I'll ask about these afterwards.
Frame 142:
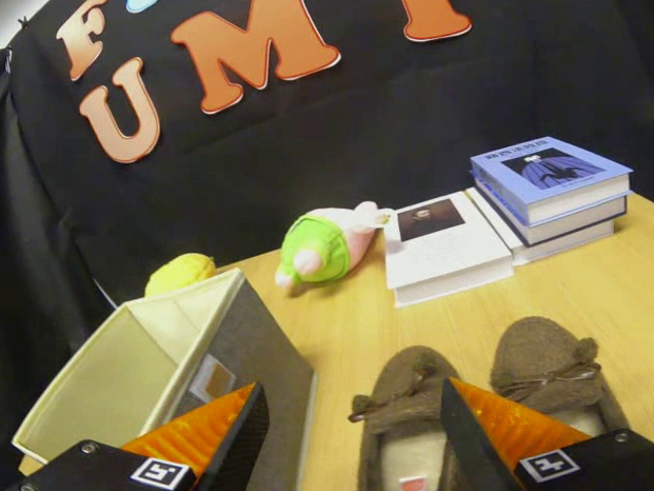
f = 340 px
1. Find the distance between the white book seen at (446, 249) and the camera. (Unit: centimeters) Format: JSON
{"answer_cm": 44.0}
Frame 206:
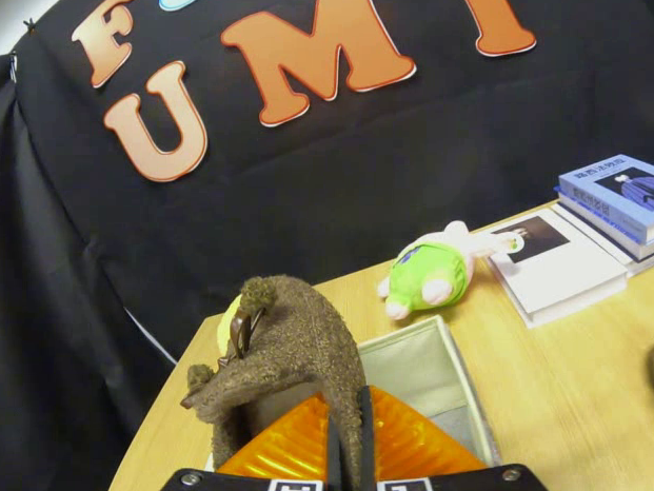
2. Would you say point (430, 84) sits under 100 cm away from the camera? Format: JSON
{"answer": true}
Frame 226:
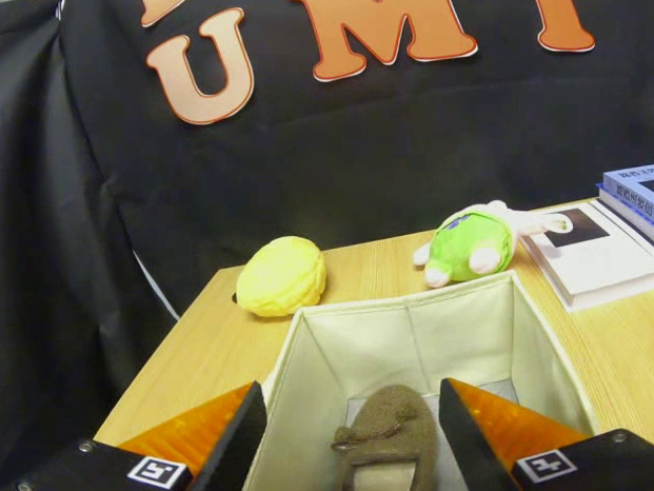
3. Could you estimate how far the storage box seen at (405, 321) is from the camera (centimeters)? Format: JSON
{"answer_cm": 27.8}
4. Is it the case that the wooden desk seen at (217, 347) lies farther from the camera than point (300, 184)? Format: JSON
{"answer": false}
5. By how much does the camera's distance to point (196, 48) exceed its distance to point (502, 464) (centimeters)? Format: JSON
{"answer_cm": 57.9}
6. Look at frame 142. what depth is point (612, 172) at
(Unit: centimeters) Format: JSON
{"answer_cm": 30.2}
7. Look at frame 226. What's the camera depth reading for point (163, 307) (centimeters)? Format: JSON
{"answer_cm": 101.1}
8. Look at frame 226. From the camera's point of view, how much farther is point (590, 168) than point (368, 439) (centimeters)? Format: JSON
{"answer_cm": 35.7}
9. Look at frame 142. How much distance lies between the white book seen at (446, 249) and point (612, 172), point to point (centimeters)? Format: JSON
{"answer_cm": 25.4}
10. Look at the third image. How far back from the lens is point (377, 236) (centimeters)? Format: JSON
{"answer_cm": 81.7}
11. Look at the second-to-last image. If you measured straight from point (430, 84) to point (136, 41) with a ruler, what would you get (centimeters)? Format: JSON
{"answer_cm": 73.1}
